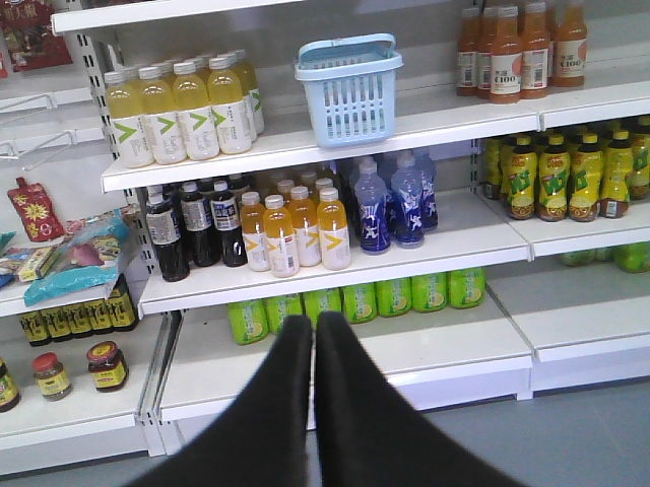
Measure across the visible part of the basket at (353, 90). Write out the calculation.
Actual span ≈ 16.4 cm
Endpoints: (307, 96), (394, 85)
Span in the image = √((394 - 307)² + (96 - 85)²) = 88 px
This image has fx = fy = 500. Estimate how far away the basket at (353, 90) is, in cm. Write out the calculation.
Depth = focal length × actual span / span in the image = 500 × 16.4 / 88 = 93.2 cm
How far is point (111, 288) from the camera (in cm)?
108.9
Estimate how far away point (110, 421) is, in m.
1.167
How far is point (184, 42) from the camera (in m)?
1.238
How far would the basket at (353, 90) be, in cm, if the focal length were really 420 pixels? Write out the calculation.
Depth = focal length × actual span / span in the image = 420 × 16.4 / 88 = 78.3 cm
